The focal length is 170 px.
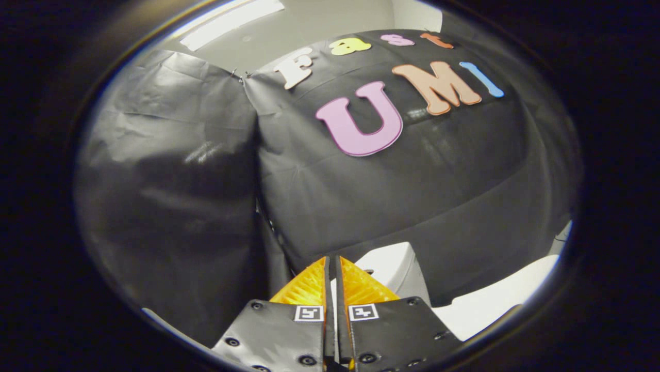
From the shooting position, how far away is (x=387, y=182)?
1.729 ft

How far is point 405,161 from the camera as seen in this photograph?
0.509 m

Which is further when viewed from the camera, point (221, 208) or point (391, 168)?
point (391, 168)

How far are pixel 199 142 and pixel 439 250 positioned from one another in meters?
0.903

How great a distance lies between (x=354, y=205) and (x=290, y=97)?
61.3 cm

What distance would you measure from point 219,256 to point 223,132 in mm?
493

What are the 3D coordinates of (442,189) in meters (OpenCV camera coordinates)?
(0.358, -0.011, 0.470)

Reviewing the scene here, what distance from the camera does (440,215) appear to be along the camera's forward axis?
18.46 inches

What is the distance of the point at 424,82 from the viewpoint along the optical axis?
450mm

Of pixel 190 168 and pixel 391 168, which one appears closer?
pixel 190 168

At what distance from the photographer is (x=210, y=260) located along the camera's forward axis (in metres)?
0.307

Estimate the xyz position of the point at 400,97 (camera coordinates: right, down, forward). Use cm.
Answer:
(24.9, -40.2, 49.7)

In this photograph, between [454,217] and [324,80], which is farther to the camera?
[324,80]

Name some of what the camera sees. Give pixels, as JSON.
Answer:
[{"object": "bright strip light", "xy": [232, 20]}, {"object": "toilet tank", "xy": [395, 268]}, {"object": "pale ceiling", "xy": [309, 26]}]

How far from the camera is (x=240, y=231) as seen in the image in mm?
440

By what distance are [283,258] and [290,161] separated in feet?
1.333

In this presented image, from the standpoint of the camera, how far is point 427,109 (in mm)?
468

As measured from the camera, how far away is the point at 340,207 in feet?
1.857
